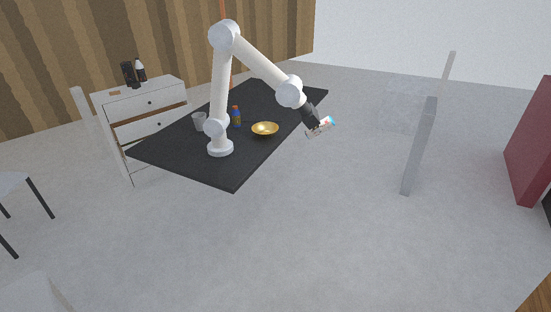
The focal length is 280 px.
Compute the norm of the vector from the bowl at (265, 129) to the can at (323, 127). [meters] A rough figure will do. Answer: 0.4 m
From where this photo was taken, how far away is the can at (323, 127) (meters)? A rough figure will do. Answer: 1.2 m
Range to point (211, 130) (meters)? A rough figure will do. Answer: 1.3 m
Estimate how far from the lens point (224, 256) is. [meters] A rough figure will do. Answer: 2.0 m
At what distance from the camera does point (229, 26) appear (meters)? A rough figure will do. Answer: 1.1 m
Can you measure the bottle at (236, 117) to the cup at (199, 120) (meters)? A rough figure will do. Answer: 0.2 m
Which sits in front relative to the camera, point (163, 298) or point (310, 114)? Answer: point (310, 114)
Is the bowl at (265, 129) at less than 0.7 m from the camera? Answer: no
